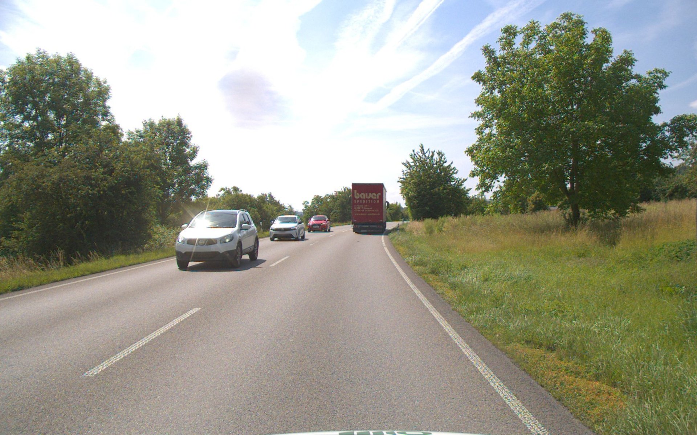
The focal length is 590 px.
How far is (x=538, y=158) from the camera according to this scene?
2553 centimetres

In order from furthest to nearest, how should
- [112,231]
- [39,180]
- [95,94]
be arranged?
[95,94]
[112,231]
[39,180]

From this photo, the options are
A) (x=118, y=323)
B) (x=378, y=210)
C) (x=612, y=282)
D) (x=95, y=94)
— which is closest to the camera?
(x=118, y=323)

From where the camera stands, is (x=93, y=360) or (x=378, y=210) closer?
(x=93, y=360)

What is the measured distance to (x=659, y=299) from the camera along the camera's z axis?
9.05 metres

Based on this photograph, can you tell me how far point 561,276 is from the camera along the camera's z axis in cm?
1192

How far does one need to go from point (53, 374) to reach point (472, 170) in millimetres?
25261

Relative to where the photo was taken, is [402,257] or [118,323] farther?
[402,257]

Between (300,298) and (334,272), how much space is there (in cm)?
515

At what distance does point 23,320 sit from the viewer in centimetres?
862

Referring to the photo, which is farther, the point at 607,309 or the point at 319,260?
the point at 319,260

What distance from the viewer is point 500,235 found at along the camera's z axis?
2511cm

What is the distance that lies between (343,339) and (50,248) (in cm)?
2078

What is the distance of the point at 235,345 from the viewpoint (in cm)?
694

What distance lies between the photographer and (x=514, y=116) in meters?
26.5

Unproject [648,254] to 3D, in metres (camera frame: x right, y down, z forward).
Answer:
(7.45, 0.98, 14.83)

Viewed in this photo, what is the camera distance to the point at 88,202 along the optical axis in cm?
2385

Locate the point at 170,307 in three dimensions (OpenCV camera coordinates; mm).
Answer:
(-3049, 1477, 9713)

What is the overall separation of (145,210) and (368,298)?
19.2 m

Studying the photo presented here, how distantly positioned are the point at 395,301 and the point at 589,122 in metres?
16.4

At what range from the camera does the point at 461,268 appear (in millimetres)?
14967

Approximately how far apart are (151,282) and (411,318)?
7271 mm

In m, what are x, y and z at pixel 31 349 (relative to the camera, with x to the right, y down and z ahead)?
(-3.74, 1.50, 6.78)
